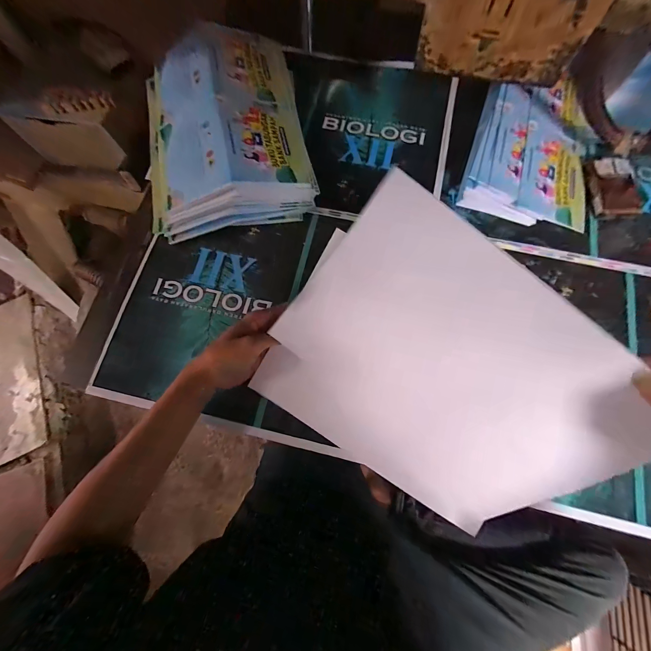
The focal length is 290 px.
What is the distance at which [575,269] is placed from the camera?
394mm

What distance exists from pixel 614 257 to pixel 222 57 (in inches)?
25.50

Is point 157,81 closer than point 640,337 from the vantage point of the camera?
No

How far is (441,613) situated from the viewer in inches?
15.55

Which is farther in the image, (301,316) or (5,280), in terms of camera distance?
(5,280)

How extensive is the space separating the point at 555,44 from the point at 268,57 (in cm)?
42.8

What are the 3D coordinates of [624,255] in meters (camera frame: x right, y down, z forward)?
(0.425, -0.100, 0.409)

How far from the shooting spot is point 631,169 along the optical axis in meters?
0.42

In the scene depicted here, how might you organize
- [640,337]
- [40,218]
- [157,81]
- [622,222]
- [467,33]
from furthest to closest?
[40,218], [157,81], [622,222], [640,337], [467,33]

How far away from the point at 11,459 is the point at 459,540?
51.05 inches

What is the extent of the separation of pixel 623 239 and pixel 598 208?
0.183 ft

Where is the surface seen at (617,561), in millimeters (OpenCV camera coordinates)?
(423, 342, 416)

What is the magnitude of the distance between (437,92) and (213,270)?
1.548ft

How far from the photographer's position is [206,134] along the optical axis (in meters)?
0.40

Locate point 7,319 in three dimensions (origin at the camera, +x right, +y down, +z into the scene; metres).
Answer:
(-1.152, -0.021, 1.039)

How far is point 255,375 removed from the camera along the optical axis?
346 millimetres

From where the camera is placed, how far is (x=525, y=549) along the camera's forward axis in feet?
1.39

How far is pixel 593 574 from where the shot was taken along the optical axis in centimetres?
41.2

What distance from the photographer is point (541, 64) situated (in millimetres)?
231

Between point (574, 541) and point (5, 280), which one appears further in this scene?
point (5, 280)

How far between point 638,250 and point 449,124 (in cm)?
33.2

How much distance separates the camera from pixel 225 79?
1.396ft

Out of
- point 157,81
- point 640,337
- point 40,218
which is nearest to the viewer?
point 640,337
